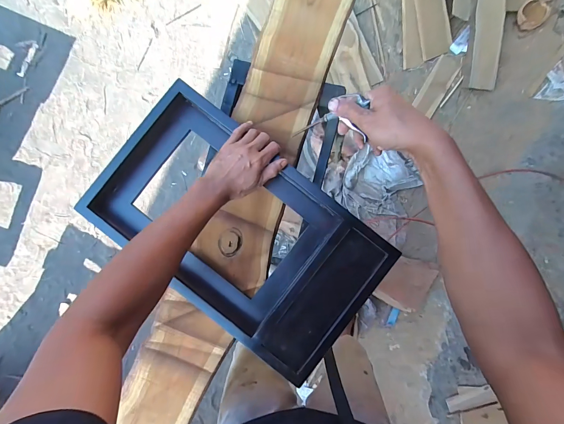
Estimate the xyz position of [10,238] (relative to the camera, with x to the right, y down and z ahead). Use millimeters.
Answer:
(-1282, 125, 1360)

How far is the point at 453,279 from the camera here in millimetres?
338

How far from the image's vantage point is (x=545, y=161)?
1.198 m

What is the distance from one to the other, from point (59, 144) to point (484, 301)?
5.541 ft

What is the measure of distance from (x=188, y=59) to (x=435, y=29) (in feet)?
3.717

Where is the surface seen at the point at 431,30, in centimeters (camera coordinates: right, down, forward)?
(66.8, -80.8, 128.2)

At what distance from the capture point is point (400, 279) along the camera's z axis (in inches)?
50.61

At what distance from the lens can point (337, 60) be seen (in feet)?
4.379

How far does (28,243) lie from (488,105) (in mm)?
2213

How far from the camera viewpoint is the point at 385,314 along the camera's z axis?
1.274 m

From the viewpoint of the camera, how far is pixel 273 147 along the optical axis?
0.502 meters

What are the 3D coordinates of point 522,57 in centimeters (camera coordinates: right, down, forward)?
(107.2, -68.7, 128.1)

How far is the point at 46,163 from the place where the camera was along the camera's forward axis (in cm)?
135.5

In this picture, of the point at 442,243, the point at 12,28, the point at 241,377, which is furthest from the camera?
the point at 12,28

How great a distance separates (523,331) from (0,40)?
2.101m

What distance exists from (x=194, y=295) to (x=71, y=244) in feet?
3.845

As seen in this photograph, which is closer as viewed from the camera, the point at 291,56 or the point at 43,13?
the point at 291,56

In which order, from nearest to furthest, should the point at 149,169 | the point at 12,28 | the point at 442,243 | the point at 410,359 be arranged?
the point at 442,243
the point at 149,169
the point at 410,359
the point at 12,28

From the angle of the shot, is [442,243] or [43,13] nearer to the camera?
[442,243]

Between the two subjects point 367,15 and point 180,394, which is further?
point 367,15

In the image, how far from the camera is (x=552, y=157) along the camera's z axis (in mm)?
1206

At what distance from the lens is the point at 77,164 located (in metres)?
1.367

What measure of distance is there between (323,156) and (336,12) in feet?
0.954
